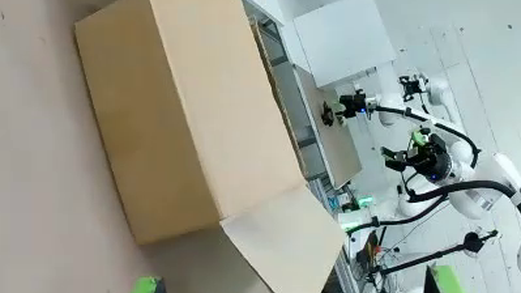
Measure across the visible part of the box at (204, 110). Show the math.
Real size ≈ 18.8 cm
Edge pixels: (107, 153), (268, 83)
Size in pixels = sqrt((268 - 107)^2 + (153 - 83)^2) = 176 px
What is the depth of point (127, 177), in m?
0.470
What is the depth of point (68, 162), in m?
0.419
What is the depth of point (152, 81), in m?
0.454
